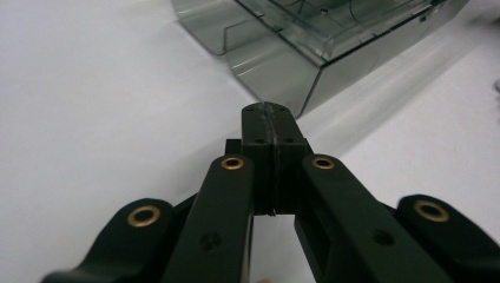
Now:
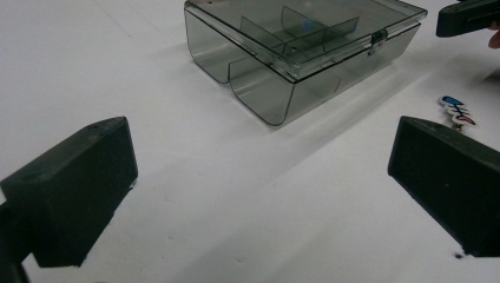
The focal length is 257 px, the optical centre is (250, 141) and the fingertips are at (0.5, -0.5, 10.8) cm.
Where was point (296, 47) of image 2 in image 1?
[325, 8]
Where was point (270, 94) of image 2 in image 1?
[279, 74]
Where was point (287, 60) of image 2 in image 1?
[305, 25]
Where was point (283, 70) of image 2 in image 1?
[297, 39]
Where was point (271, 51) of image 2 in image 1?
[285, 11]
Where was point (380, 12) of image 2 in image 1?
out of view
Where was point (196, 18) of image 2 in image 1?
out of view
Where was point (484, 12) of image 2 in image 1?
out of view
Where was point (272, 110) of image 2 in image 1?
[282, 96]
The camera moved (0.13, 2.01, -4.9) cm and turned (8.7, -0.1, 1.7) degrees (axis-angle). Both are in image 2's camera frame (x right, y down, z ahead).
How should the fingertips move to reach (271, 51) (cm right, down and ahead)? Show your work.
In image 1: (285, 11)
Lens distortion: small
With the camera's turn undone = (285, 11) rotated by (-8.7, 0.1, -1.7) degrees = (280, 56)
Disparity in x = 280 - 271 = 9 px, too small to triangulate
Depth ≈ 16.1 cm
Right of the camera = (x - centre x) * depth / focal length = (271 - 250) * 16.1 / 257 = 1.3 cm
Down from the camera = (y - centre y) * depth / focal length = (51 - 141) * 16.1 / 257 = -5.6 cm
Offset = (right, down, depth) - fingertips = (1.3, -5.6, 16.1) - (0.5, -0.5, 10.8) = (0.8, -5.1, 5.3) cm
Would closing now pinch that exact spot? no
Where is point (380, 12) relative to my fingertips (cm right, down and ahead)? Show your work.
In image 1: out of view, so can't triangulate
Depth ≈ 26.0 cm
Right of the camera ≈ 13.3 cm
Down from the camera ≈ -13.3 cm
Offset = (right, down, depth) - fingertips = (13.3, -13.3, 26.0) - (0.5, -0.5, 10.8) = (12.8, -12.8, 15.2) cm
Would closing now pinch that exact spot? no
